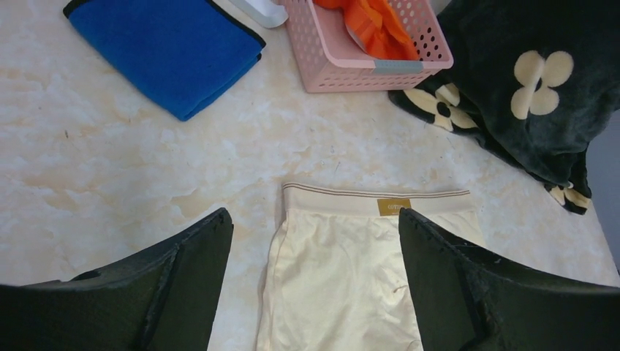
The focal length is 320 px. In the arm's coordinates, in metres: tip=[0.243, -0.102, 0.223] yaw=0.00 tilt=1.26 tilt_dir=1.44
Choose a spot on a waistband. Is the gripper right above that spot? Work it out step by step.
Waistband: pixel (308, 197)
Where the gripper would land: (239, 260)
Error right in the image ≈ 0.076 m
Error up in the image ≈ 0.076 m
Image right, in the arm's axes = (cos(yaw), sin(yaw)) = (cos(0.00), sin(0.00)) = (1.000, 0.000)
Image up, in the arm's axes = (-sin(yaw), cos(yaw)) = (0.000, 1.000)
Move = error right × image right + error up × image up = 0.076 × (1.000, 0.000) + 0.076 × (0.000, 1.000) = (0.076, 0.076) m
New position = tip + move = (0.243, -0.102) + (0.076, 0.076) = (0.319, -0.026) m
Length of the move = √(0.076² + 0.076²) = 0.107 m
Lined up (within 0.02 m)? 0.107 ≥ 0.02, so no
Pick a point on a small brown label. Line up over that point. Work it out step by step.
Small brown label: pixel (390, 205)
Where the gripper would land: (239, 260)
Error right in the image ≈ 0.196 m
Error up in the image ≈ 0.080 m
Image right, in the arm's axes = (cos(yaw), sin(yaw)) = (cos(0.00), sin(0.00)) = (1.000, 0.000)
Image up, in the arm's axes = (-sin(yaw), cos(yaw)) = (0.000, 1.000)
Move = error right × image right + error up × image up = 0.196 × (1.000, 0.000) + 0.080 × (0.000, 1.000) = (0.196, 0.080) m
New position = tip + move = (0.243, -0.102) + (0.196, 0.080) = (0.439, -0.022) m
Length of the move = √(0.196² + 0.080²) = 0.212 m
Lined up before the move (within 0.02 m)? 0.212 ≥ 0.02, so no
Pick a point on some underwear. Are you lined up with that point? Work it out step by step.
Underwear: pixel (338, 303)
Where the gripper would land: (239, 260)
Error right in the image ≈ 0.116 m
Error up in the image ≈ -0.044 m
Image right, in the arm's axes = (cos(yaw), sin(yaw)) = (cos(0.00), sin(0.00)) = (1.000, 0.000)
Image up, in the arm's axes = (-sin(yaw), cos(yaw)) = (0.000, 1.000)
Move = error right × image right + error up × image up = 0.116 × (1.000, 0.000) + (-0.044) × (0.000, 1.000) = (0.116, -0.044) m
New position = tip + move = (0.243, -0.102) + (0.116, -0.044) = (0.359, -0.146) m
Length of the move = √(0.116² + (-0.044)²) = 0.124 m
Lined up (within 0.02 m)? 0.124 ≥ 0.02, so no
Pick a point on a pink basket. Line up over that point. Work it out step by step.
Pink basket: pixel (338, 69)
Where the gripper would land: (239, 260)
Error right in the image ≈ 0.086 m
Error up in the image ≈ 0.216 m
Image right, in the arm's axes = (cos(yaw), sin(yaw)) = (cos(0.00), sin(0.00)) = (1.000, 0.000)
Image up, in the arm's axes = (-sin(yaw), cos(yaw)) = (0.000, 1.000)
Move = error right × image right + error up × image up = 0.086 × (1.000, 0.000) + 0.216 × (0.000, 1.000) = (0.086, 0.216) m
New position = tip + move = (0.243, -0.102) + (0.086, 0.216) = (0.329, 0.114) m
Length of the move = √(0.086² + 0.216²) = 0.232 m
Lined up before the move (within 0.02 m)? 0.232 ≥ 0.02, so no
